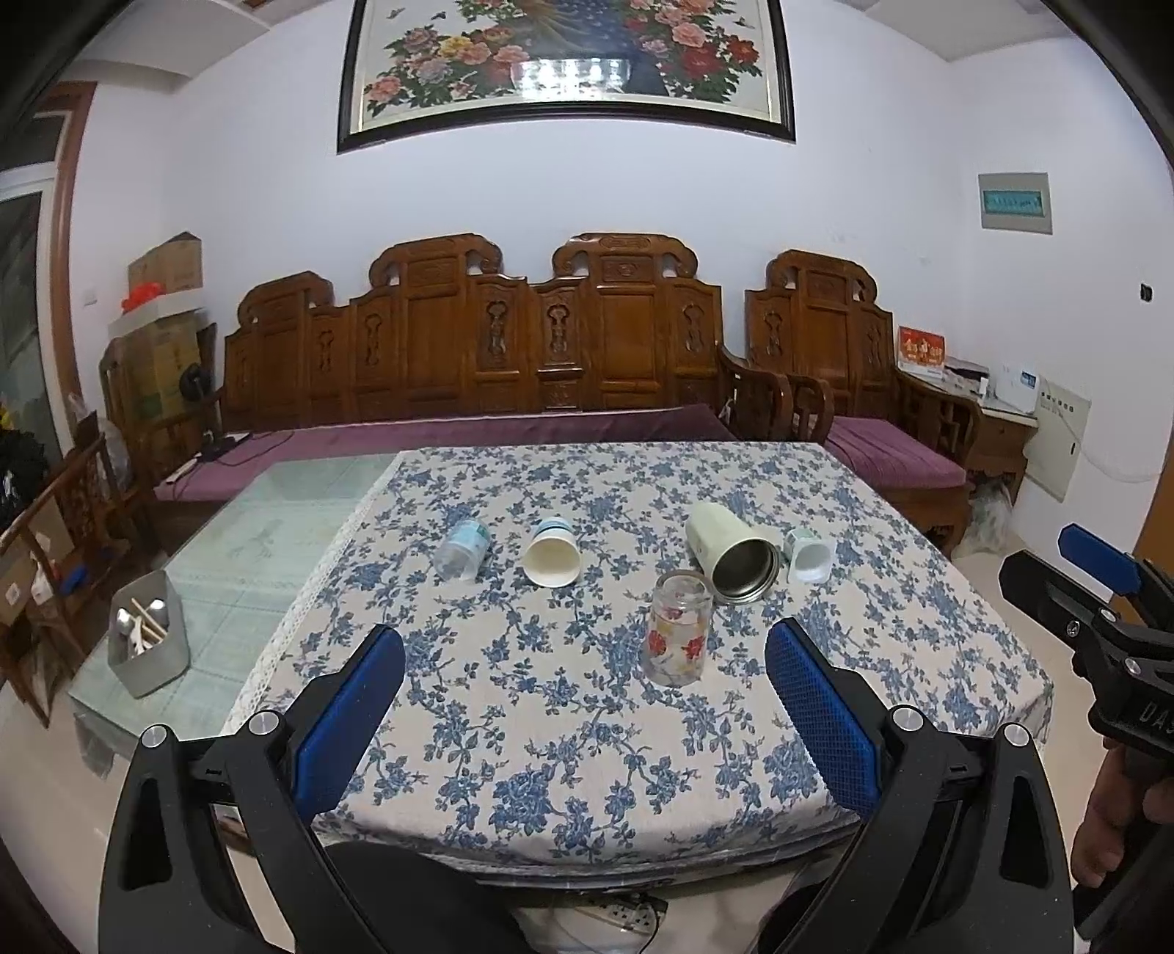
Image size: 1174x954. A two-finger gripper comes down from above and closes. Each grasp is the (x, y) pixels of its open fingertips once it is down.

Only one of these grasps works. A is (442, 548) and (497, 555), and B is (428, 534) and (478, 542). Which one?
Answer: A

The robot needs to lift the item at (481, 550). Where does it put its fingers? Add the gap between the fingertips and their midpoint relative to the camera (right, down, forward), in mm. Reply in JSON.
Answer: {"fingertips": [[430, 562], [486, 564]], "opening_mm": 77, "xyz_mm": [-163, 83, 556]}

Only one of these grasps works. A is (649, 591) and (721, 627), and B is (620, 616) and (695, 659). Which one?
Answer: A

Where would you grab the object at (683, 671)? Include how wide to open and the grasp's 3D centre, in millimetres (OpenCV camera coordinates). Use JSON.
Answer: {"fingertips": [[640, 608], [721, 619]], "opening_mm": 77, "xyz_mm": [88, 107, 402]}

